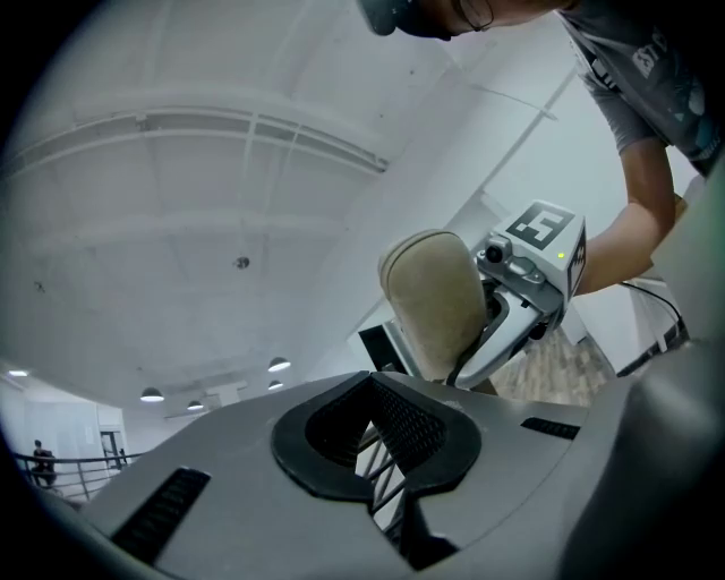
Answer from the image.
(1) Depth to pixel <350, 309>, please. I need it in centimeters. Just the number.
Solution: 328.7
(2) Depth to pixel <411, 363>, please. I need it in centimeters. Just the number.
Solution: 471.5
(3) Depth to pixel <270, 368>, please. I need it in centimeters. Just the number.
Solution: 364.8
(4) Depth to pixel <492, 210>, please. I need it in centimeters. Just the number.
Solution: 265.8
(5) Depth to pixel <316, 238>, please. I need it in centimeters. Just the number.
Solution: 301.4
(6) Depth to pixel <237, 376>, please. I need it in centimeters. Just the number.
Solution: 479.8
